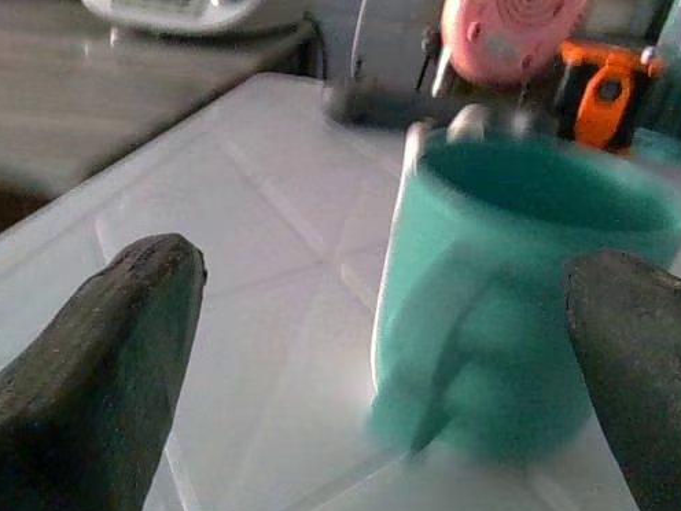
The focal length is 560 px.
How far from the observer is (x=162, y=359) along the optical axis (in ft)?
0.264

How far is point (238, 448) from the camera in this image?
186 mm

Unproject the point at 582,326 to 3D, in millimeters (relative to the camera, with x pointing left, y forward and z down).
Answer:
(-41, 97, 12)

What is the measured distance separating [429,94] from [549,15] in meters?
0.143

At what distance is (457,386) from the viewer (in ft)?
0.550

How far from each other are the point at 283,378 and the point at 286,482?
4.6 cm

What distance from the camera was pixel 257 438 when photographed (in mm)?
190

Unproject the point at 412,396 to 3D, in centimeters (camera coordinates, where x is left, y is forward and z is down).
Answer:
(-2.2, 17.3, 4.3)

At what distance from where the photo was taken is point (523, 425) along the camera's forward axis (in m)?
0.173

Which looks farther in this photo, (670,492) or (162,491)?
(162,491)

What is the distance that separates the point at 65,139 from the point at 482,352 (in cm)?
34.5

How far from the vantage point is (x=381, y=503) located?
17.6 cm

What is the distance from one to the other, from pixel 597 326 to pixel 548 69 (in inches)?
19.43

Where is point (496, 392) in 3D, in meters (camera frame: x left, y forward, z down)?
(-0.045, 0.164, 0.039)

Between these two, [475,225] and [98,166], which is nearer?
[475,225]

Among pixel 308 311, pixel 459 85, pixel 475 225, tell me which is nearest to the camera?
pixel 475 225

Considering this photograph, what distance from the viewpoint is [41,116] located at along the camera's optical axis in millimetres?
417

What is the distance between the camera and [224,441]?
18.7cm

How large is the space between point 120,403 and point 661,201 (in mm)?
167

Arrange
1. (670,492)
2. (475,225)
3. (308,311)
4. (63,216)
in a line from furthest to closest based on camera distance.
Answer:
(63,216) > (308,311) > (475,225) > (670,492)

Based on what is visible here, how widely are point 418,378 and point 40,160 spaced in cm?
30.3

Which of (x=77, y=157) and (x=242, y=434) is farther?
(x=77, y=157)

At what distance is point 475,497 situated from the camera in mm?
181
